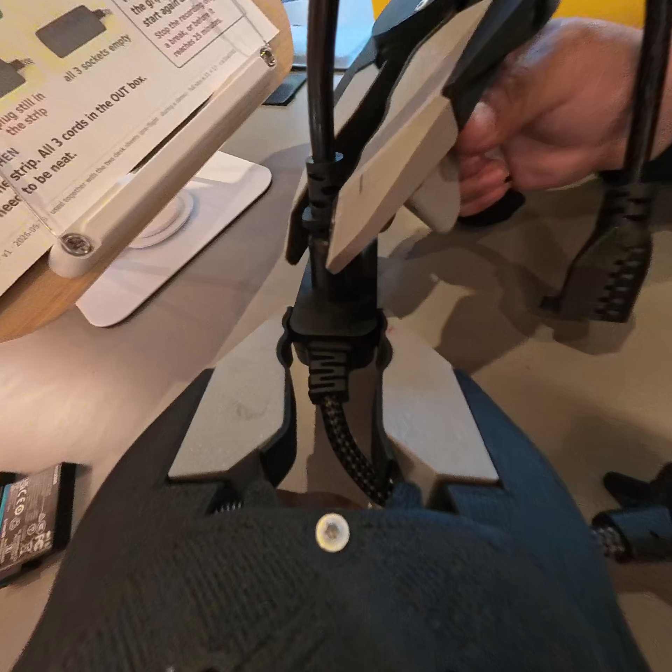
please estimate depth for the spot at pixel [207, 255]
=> 26.3 cm
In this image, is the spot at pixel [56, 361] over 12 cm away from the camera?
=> Yes
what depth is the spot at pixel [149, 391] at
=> 20.7 cm
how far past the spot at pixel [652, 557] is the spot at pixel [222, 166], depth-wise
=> 23.5 cm
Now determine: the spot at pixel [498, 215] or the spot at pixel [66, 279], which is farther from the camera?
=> The spot at pixel [498, 215]
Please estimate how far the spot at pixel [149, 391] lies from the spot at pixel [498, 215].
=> 27.8 cm
